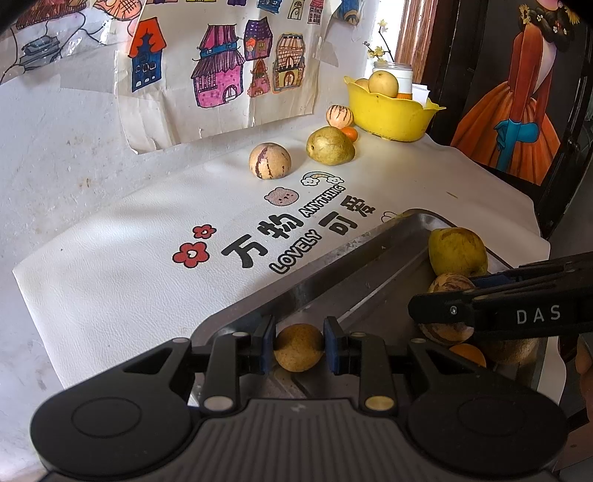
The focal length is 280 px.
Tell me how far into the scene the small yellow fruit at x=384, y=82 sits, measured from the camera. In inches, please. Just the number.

15.4

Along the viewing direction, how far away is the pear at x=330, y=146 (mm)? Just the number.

340

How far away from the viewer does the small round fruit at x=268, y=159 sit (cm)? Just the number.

30.1

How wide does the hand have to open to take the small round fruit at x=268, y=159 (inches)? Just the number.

2.0

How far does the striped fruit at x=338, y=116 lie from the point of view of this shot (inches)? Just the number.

18.8

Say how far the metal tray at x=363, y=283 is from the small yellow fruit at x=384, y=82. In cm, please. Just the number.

38.1

